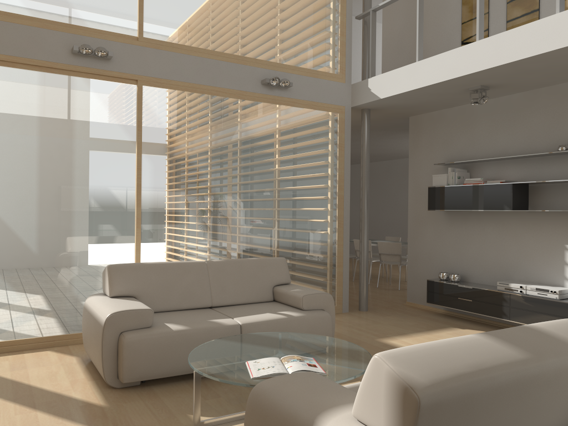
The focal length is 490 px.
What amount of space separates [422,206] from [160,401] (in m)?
4.66

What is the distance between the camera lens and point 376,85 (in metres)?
6.05

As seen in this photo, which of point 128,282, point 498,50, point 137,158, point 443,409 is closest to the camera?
point 443,409

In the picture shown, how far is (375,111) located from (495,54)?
2.22 m

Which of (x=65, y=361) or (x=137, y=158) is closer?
(x=65, y=361)

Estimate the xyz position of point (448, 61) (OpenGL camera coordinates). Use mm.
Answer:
(1704, 1566, -5097)

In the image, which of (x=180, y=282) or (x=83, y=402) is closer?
(x=83, y=402)

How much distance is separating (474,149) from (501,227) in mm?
1036

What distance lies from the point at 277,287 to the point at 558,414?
3126mm

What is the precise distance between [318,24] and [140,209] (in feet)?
10.6

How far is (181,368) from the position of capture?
12.1 ft

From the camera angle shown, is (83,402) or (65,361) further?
(65,361)

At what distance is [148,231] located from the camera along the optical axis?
5125 millimetres

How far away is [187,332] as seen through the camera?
12.2ft

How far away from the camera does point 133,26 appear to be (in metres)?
5.05

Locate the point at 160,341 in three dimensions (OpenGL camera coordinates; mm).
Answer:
(-909, -945, -3605)

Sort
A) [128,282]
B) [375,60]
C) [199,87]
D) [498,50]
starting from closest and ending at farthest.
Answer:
[128,282], [498,50], [199,87], [375,60]

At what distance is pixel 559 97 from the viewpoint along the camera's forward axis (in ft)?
17.1

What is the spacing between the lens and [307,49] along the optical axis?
6.12 m

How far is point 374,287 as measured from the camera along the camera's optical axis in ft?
28.4

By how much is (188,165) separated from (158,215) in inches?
25.2

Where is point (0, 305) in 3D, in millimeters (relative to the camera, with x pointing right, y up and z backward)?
(-2577, -844, -4468)

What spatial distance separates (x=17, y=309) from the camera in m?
4.54
